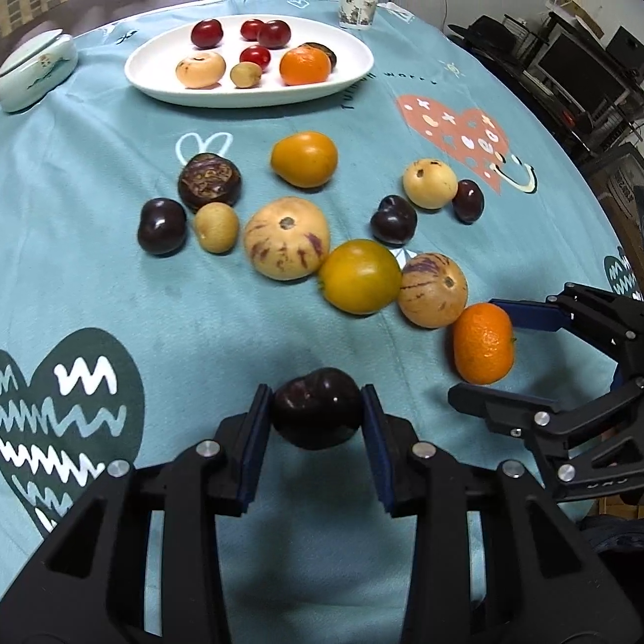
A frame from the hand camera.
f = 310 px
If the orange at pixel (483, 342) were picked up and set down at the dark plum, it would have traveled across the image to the left.
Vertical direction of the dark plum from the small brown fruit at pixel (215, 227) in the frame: down
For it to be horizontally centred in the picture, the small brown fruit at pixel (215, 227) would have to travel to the right.
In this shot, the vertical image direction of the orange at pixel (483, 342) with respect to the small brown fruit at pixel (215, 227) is down.
